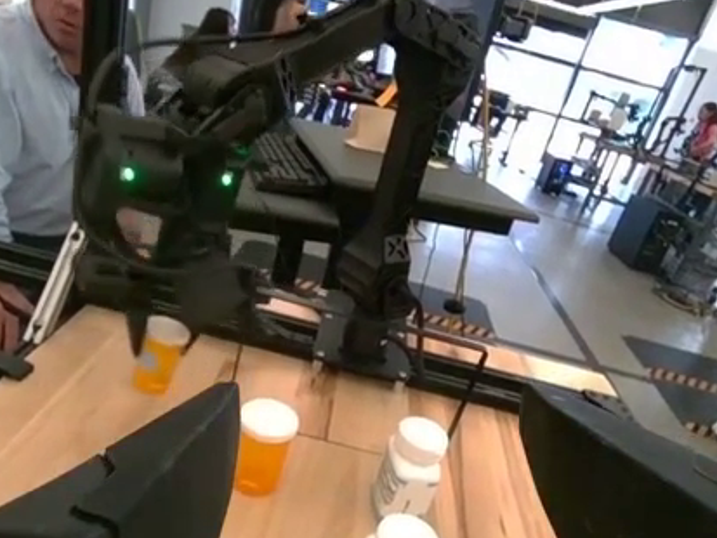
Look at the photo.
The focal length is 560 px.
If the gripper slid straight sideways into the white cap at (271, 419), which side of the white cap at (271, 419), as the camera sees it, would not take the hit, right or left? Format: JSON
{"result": "left"}

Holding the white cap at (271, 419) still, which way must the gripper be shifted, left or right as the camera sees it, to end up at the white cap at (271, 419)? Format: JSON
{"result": "left"}

